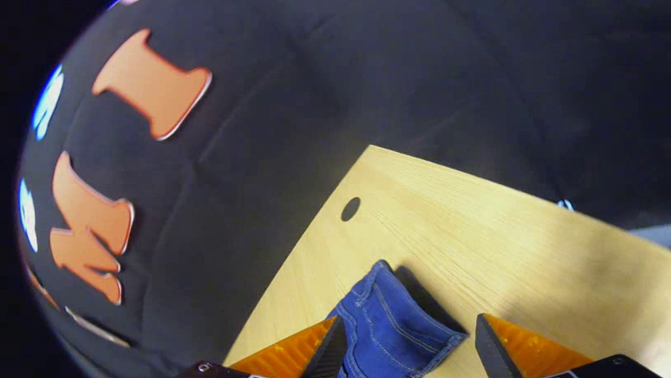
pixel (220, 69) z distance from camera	16 inches
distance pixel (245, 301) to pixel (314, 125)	19 inches
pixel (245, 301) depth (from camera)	22 inches
